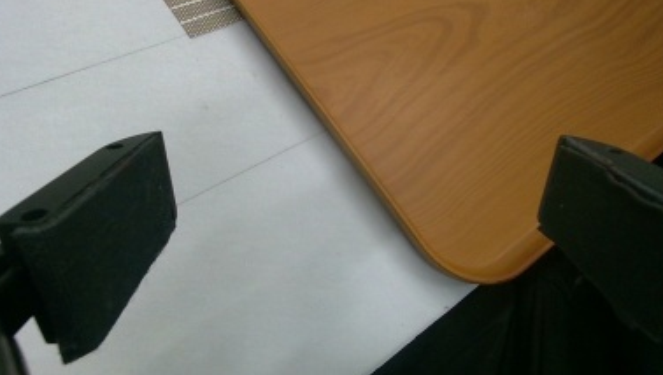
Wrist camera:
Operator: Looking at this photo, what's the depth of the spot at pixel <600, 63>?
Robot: 10.0 in
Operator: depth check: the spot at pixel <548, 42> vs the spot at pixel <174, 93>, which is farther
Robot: the spot at pixel <548, 42>
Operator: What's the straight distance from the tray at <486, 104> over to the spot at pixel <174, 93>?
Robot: 6.9 in
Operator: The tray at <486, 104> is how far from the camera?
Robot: 8.8 in
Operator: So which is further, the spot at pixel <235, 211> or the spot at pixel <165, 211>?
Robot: the spot at pixel <235, 211>
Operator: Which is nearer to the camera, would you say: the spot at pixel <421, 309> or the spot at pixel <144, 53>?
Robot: the spot at pixel <421, 309>
